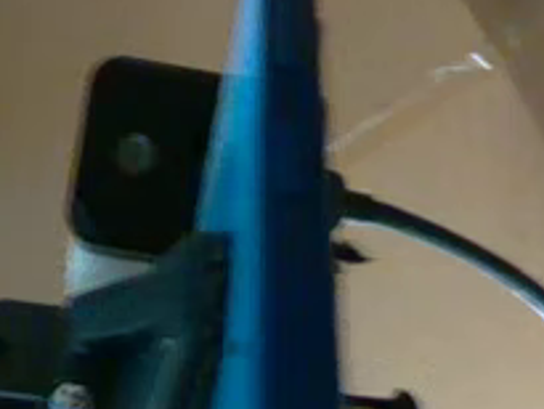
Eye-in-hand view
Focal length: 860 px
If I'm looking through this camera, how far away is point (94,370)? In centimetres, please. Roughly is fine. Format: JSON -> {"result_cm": 17}
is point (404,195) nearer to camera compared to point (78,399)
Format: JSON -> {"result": false}
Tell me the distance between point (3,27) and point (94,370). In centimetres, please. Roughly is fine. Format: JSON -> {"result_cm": 74}
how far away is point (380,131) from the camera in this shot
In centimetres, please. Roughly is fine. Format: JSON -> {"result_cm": 81}
